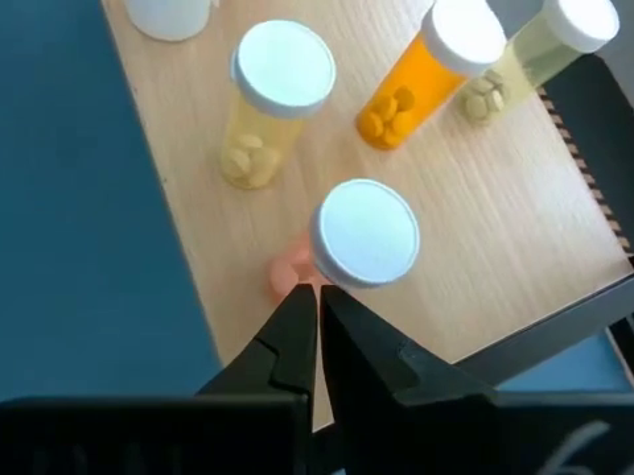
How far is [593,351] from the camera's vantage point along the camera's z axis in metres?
0.369

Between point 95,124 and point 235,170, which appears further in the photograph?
point 95,124

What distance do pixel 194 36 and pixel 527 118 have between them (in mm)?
162

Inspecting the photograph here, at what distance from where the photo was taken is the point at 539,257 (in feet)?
0.628

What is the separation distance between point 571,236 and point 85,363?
10.58 inches

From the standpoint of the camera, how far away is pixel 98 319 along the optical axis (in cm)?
25.8

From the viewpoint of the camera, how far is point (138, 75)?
158 millimetres

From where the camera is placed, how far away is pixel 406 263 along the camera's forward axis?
0.332 ft

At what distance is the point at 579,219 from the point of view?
0.206 m

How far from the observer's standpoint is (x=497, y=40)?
134mm

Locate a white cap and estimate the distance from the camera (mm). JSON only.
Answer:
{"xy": [363, 238], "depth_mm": 100}

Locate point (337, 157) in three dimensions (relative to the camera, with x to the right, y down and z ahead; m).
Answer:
(0.008, -0.033, 0.176)

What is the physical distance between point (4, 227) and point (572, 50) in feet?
1.018

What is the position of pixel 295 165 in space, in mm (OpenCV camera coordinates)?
(-9, -28, 169)

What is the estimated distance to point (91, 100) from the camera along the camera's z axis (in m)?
0.299

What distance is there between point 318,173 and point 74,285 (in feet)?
0.609

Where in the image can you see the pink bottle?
[288,275]

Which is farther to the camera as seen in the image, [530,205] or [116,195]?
[116,195]

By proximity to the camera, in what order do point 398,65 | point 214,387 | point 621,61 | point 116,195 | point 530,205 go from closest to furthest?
point 214,387 → point 398,65 → point 530,205 → point 116,195 → point 621,61
